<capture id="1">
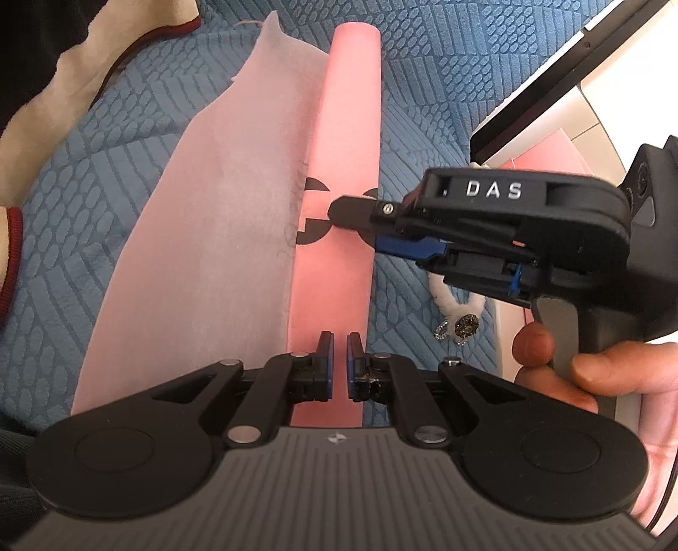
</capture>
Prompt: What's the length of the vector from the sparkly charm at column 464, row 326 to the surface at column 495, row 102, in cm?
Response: ~30.0 centimetres

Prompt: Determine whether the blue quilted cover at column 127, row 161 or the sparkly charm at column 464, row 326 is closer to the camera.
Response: the blue quilted cover

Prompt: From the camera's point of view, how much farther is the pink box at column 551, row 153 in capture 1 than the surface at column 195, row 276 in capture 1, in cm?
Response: ~19.2 centimetres

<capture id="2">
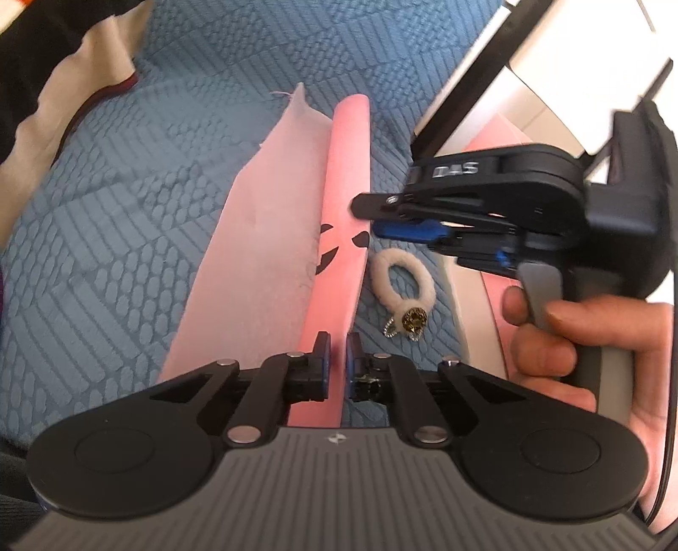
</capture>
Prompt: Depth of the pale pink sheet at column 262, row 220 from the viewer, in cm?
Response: ~22.2 centimetres

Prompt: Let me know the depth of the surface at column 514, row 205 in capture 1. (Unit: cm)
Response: ~10.2 centimetres

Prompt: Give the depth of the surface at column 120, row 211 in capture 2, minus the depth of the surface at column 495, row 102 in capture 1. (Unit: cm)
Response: -15.8 centimetres

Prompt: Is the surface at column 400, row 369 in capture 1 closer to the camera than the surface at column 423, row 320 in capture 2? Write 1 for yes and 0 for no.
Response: 1

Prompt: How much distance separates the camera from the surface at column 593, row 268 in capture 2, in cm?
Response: ~11.3 centimetres

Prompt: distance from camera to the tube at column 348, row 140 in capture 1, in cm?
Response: ~17.7 centimetres

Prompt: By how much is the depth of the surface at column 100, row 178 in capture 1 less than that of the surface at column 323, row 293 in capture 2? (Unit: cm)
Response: 6.1 centimetres

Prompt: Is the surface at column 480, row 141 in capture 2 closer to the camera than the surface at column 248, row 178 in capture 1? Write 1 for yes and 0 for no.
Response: 0

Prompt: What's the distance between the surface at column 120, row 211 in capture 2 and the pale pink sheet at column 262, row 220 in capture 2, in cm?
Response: ~10.3 centimetres

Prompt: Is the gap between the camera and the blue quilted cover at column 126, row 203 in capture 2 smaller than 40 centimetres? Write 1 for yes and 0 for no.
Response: 1

